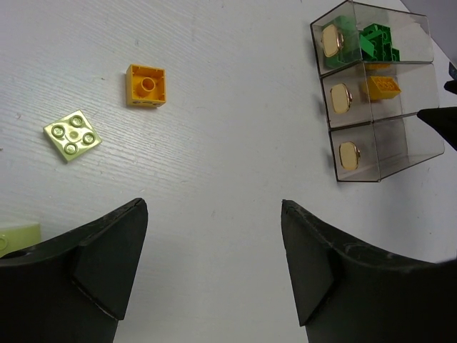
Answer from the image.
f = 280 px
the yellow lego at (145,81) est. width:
3.5cm.
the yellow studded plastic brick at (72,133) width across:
3.1cm.
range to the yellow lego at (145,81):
25.9cm.
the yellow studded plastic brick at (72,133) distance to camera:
22.3cm.
